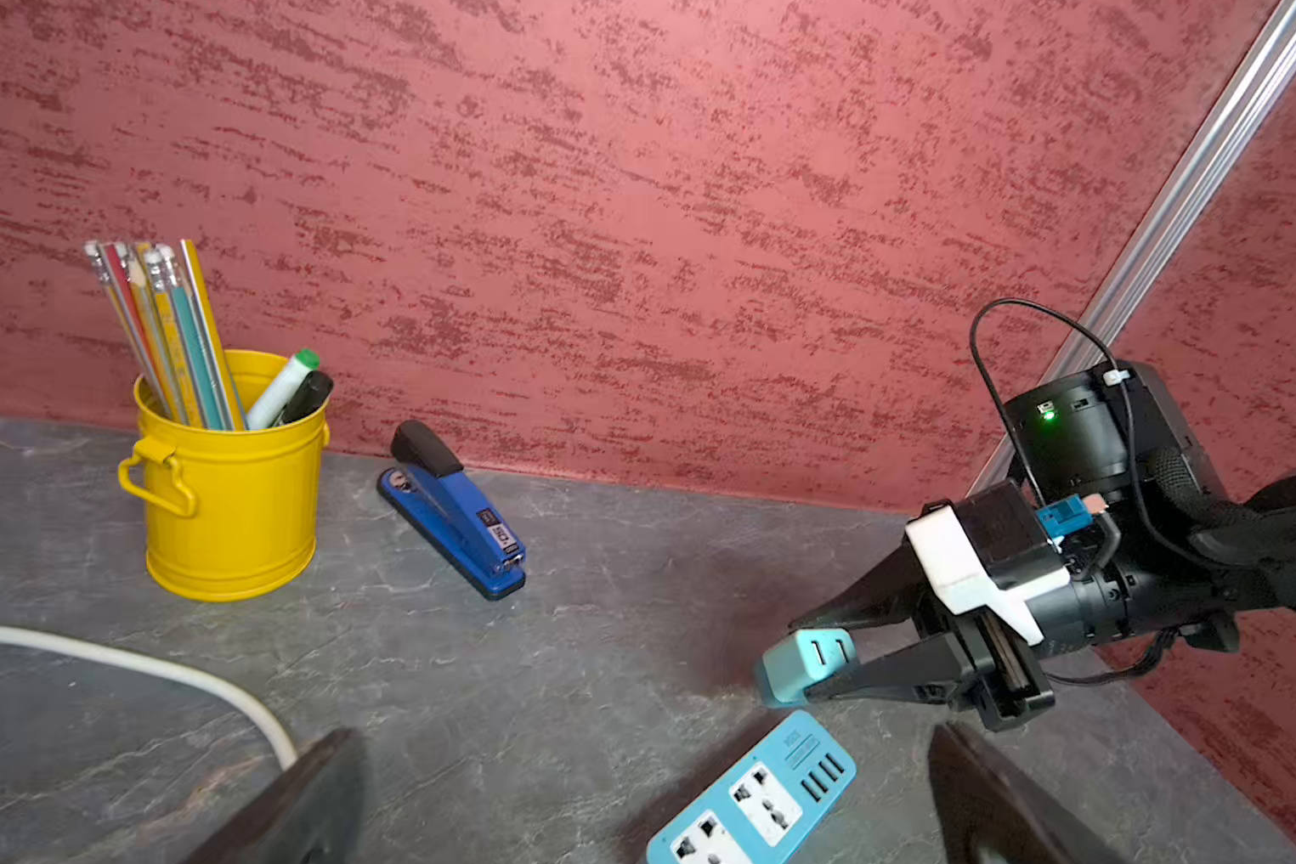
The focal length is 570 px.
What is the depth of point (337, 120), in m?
0.404
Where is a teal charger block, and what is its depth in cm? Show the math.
Position in the image: (808, 657)
Endpoints: (762, 696), (843, 629)
Span in the image = sqrt((843 - 762)^2 + (696 - 629)^2) = 105 px
Physical span: about 5.7 cm
Depth = focal length * physical span / span in the image = 570 * 5.7 / 105 = 30.9 cm
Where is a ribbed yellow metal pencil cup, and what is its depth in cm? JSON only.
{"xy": [230, 487], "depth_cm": 31.7}
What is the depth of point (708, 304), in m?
0.558
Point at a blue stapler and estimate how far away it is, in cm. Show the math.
Position in the image: (428, 487)
Endpoints: (391, 448), (524, 581)
Span in the image = sqrt((524 - 391)^2 + (581 - 448)^2) = 188 px
Physical span: about 14.7 cm
Depth = focal length * physical span / span in the image = 570 * 14.7 / 188 = 44.6 cm
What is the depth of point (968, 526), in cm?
22.9
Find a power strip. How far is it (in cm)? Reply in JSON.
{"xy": [712, 859], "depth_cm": 29.3}
